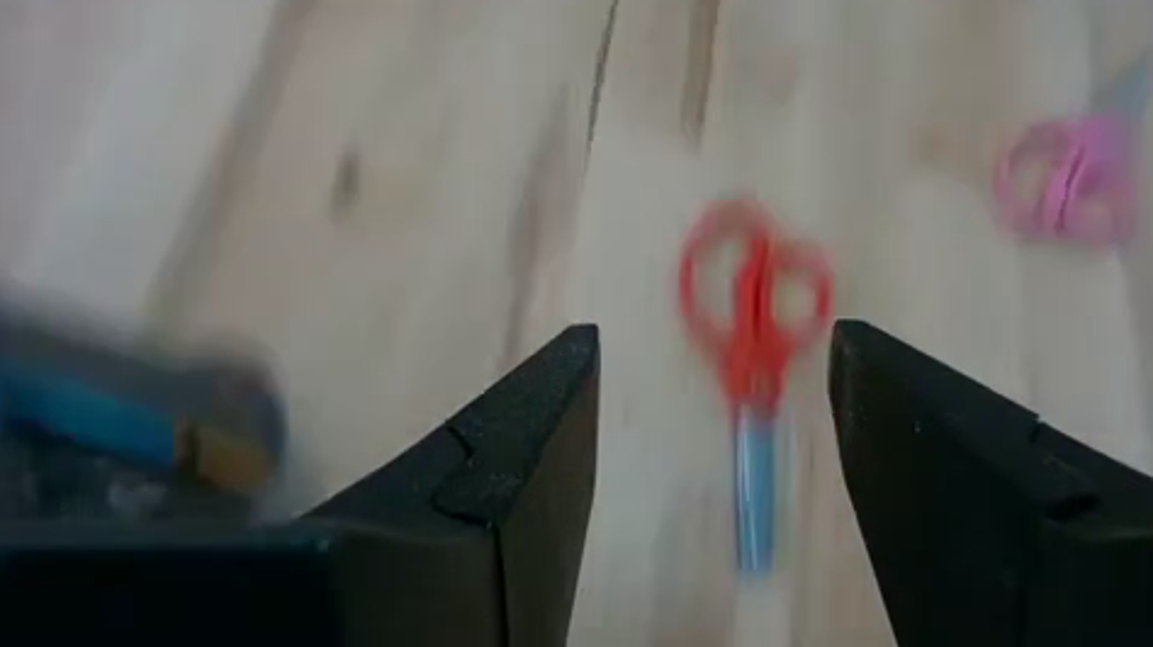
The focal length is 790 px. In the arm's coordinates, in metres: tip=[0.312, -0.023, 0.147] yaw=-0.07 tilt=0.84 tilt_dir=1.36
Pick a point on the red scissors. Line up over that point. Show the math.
Red scissors: at (750, 344)
Spot straight below the gripper: (603, 505)
Error right in the image ≈ 0.050 m
Error up in the image ≈ 0.055 m
Image right, in the arm's axes = (cos(yaw), sin(yaw)) = (cos(-0.07), sin(-0.07)) = (0.998, -0.070)
Image up, in the arm's axes = (-sin(yaw), cos(yaw)) = (0.070, 0.998)
Move = error right × image right + error up × image up = 0.050 × (0.998, -0.070) + 0.055 × (0.070, 0.998) = (0.054, 0.051) m
New position = tip + move = (0.312, -0.023) + (0.054, 0.051) = (0.366, 0.028) m
Length of the move = √(0.054² + 0.051²) = 0.074 m
Lined up before the move (within 0.02 m)? 0.074 ≥ 0.02, so no
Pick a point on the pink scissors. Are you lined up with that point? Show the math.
Pink scissors: at (1064, 171)
Spot straight below the gripper: (603, 505)
Error right in the image ≈ 0.191 m
Error up in the image ≈ 0.137 m
Image right, in the arm's axes = (cos(yaw), sin(yaw)) = (cos(-0.07), sin(-0.07)) = (0.998, -0.070)
Image up, in the arm's axes = (-sin(yaw), cos(yaw)) = (0.070, 0.998)
Move = error right × image right + error up × image up = 0.191 × (0.998, -0.070) + 0.137 × (0.070, 0.998) = (0.200, 0.123) m
New position = tip + move = (0.312, -0.023) + (0.200, 0.123) = (0.512, 0.100) m
Length of the move = √(0.200² + 0.123²) = 0.235 m
Lined up (within 0.02 m)? 0.235 ≥ 0.02, so no
